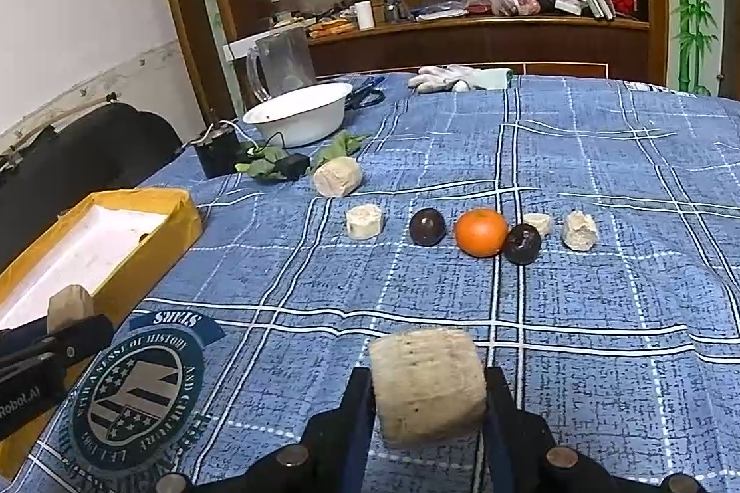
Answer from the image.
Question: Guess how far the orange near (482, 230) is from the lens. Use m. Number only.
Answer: 0.263

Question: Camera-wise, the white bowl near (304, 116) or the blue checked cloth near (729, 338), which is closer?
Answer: blue checked cloth

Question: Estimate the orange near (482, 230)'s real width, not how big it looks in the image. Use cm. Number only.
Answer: 3.4

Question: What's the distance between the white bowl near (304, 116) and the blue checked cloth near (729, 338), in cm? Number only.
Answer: 47.0

